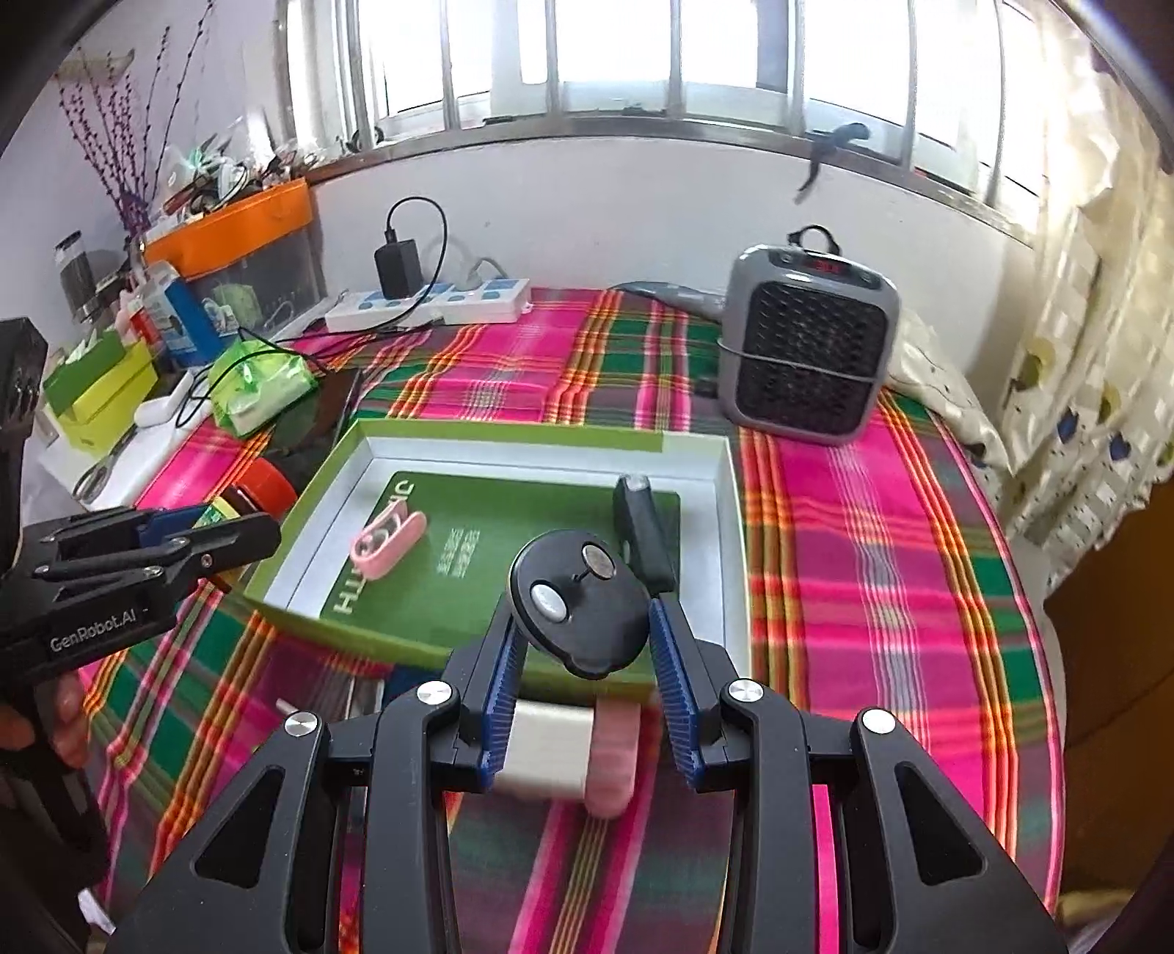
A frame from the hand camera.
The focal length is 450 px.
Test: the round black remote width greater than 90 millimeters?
No.

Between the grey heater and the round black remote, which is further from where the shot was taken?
The grey heater, it's more distant.

